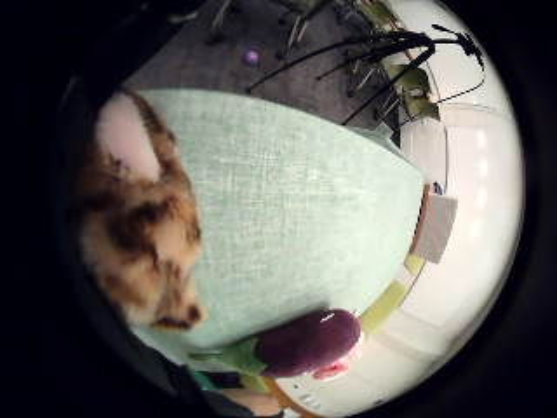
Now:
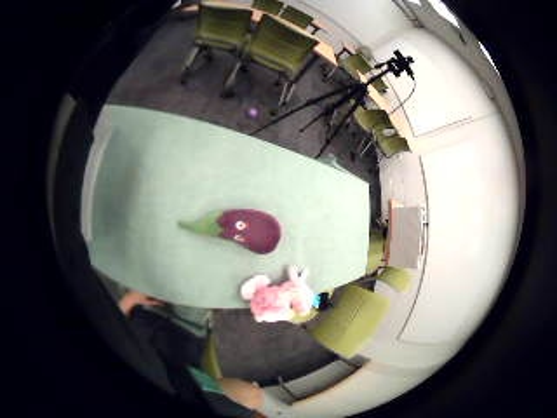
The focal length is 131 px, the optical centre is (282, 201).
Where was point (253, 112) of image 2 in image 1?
[252, 56]
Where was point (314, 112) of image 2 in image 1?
[333, 58]
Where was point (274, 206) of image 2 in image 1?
[357, 286]
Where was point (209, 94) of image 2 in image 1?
[188, 45]
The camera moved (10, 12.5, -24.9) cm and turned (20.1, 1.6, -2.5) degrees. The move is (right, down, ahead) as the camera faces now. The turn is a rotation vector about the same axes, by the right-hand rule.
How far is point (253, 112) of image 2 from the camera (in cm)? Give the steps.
Match in image 1: (252, 56)
Lens distortion: too large to triangulate
Estimated depth ≈ 97.8 cm
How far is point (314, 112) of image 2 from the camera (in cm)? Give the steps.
Match in image 1: (333, 58)
Lens distortion: too large to triangulate
Estimated depth ≈ 142.7 cm
